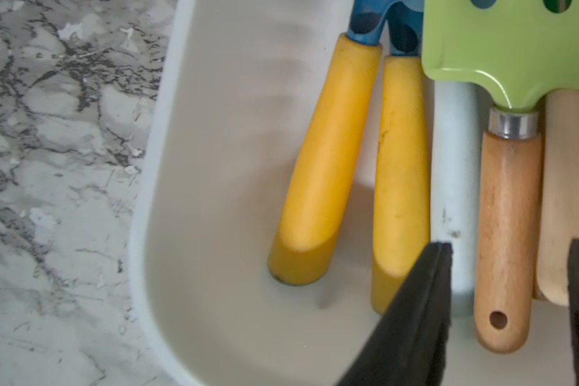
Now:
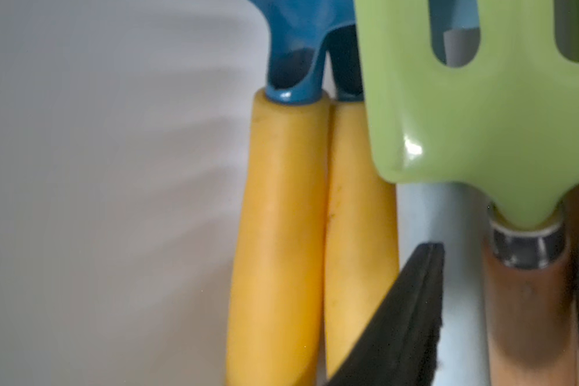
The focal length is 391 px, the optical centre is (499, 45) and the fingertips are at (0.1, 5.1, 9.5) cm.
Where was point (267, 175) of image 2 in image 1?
[339, 87]
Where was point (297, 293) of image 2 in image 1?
[343, 172]
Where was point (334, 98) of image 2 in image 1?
[388, 52]
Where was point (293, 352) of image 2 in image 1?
[331, 213]
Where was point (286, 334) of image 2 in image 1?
[329, 199]
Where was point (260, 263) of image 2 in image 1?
[322, 147]
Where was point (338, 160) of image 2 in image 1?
[390, 94]
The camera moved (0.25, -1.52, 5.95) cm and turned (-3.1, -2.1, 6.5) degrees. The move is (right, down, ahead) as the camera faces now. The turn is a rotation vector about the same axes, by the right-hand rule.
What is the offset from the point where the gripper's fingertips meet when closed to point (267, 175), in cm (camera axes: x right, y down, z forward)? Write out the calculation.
In image 1: (339, 87)
Lens distortion: small
Corrected for the turn = (339, 87) rotated by (3.1, 2.1, -6.5) degrees = (361, 82)
Parallax in x = 361 - 267 = 94 px
Pixels from centre = 361 - 499 = -138 px
Depth = (focal length · move right - pixels from centre · move ahead) / parallax = (391 · 0.25 - (-138) · 5.95) / 94 = (97.75 - (-821.1)) / 94 = 918.85 / 94 = 9.8 cm
Right of the camera ≈ -5.8 cm
Down from the camera ≈ 3.0 cm
From the fingertips = (right, down, depth) - fingertips = (-5.8, 3.0, 9.8) - (0.1, 5.1, 9.5) = (-5.9, -2.1, 0.3) cm
If I closed now, would that point be between the fingertips? no
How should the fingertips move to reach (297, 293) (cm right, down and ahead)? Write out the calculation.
In image 1: (343, 172)
Lens distortion: small
Corrected for the turn = (343, 172) rotated by (3.1, 2.1, -6.5) degrees = (375, 163)
Parallax in y = 163 - 293 = -130 px
Pixels from centre = 163 - 45 = 118 px
Depth = (focal length · move down - pixels from centre · move ahead) / parallax = (391 · (-1.52) - 118 · 5.95) / (-130) = (-594.32 - 702.1) / (-130) = -1296.42 / (-130) = 10.0 cm
Right of the camera ≈ -5.2 cm
Down from the camera ≈ 5.9 cm
From the fingertips = (right, down, depth) - fingertips = (-5.2, 5.9, 10.0) - (0.1, 5.1, 9.5) = (-5.3, 0.8, 0.5) cm
If I closed now, would that point be between the fingertips? no
